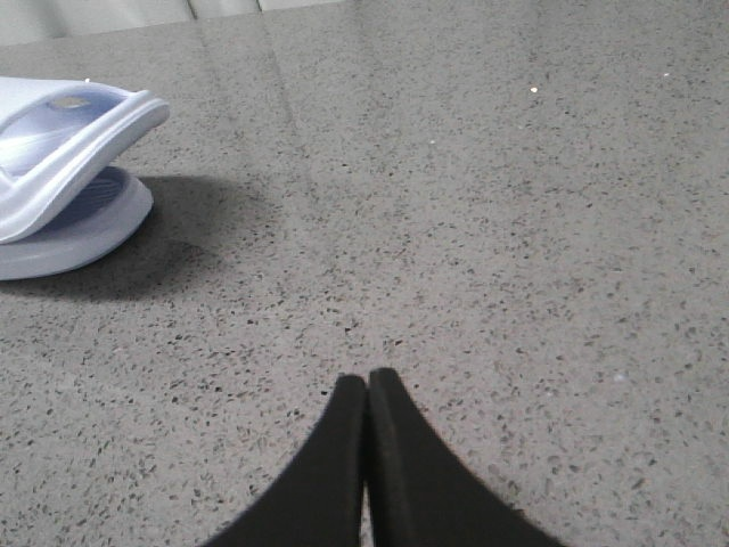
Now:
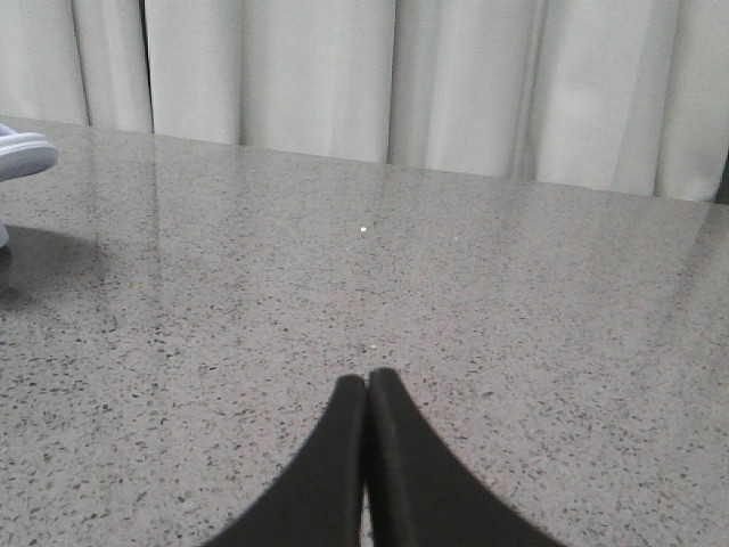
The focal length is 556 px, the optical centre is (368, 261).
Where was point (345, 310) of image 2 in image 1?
[540, 227]
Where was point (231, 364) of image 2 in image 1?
[418, 331]
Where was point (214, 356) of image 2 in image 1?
[397, 323]
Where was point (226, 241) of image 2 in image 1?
[371, 148]
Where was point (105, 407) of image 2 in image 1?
[296, 412]
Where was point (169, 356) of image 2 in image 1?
[347, 330]
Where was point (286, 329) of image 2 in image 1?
[471, 270]
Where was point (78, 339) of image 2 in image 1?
[249, 320]
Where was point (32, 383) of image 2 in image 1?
[217, 388]
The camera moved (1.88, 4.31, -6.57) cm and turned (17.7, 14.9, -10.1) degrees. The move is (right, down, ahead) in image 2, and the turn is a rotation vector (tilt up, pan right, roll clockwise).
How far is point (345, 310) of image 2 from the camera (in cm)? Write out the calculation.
Match in image 1: (540, 227)
Lens distortion: small
With the camera's turn undone = (540, 227) rotated by (-17.7, -14.9, 10.1) degrees = (381, 418)
Parallax in y = 418 - 310 = 108 px
Pixels from centre = 418 - 261 = 157 px
Depth = (focal length * move down - pixels from centre * move ahead) / parallax = (556 * 4.31 - 157 * (-6.57)) / 108 = (2396.36 - (-1031.49)) / 108 = 3427.85 / 108 = 31.7 cm
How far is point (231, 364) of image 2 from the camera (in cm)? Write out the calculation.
Match in image 1: (418, 331)
Lens distortion: small
With the camera's turn undone = (418, 331) rotated by (-17.7, -14.9, 10.1) degrees = (239, 517)
Parallax in y = 517 - 364 = 153 px
Pixels from centre = 517 - 261 = 256 px
Depth = (focal length * move down - pixels from centre * move ahead) / parallax = (556 * 4.31 - 256 * (-6.57)) / 153 = (2396.36 - (-1681.92)) / 153 = 4078.28 / 153 = 26.7 cm
